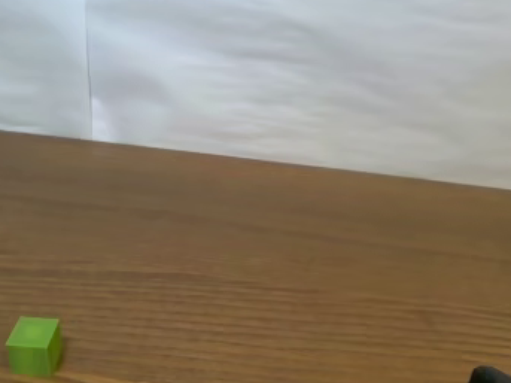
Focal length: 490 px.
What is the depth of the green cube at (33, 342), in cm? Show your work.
Real span ≈ 3.6 cm
Endpoints: (32, 374), (35, 318)
Apparent span = √((35 - 32)² + (374 - 318)²) = 56 px
Depth = focal length · real span / apparent span = 490 · 3.6 / 56 = 31.5 cm
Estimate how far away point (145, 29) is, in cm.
56.3
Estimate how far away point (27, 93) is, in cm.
62.1
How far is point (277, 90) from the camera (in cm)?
58.3
